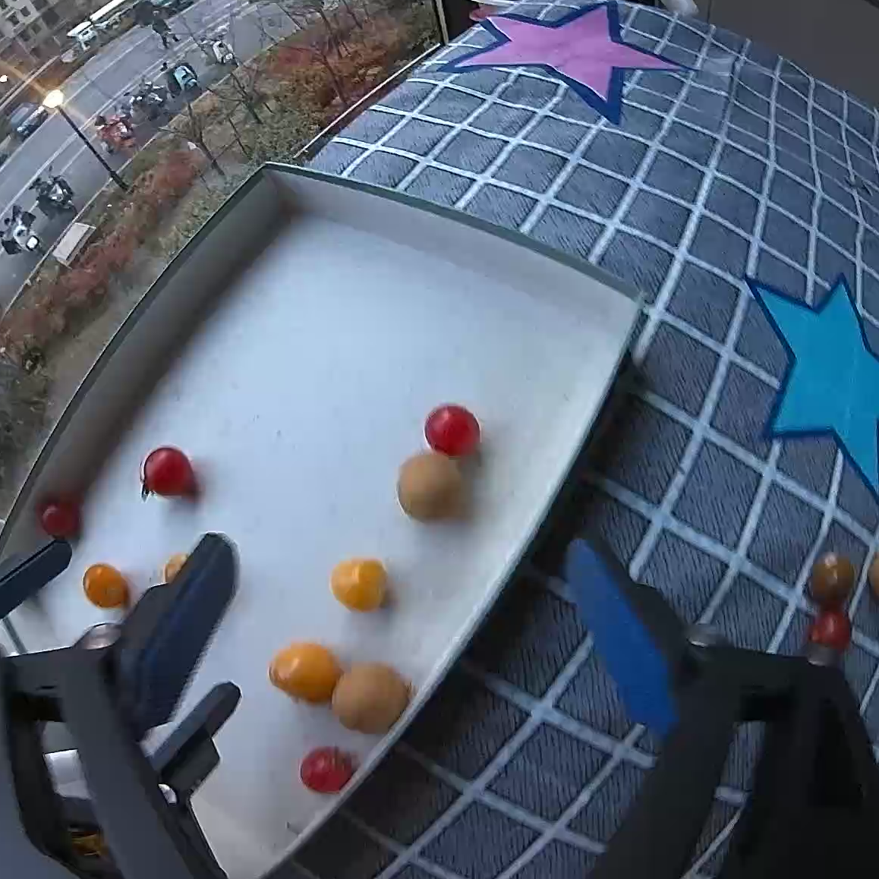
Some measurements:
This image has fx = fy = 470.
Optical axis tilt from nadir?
19°

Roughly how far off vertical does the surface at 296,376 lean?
88°

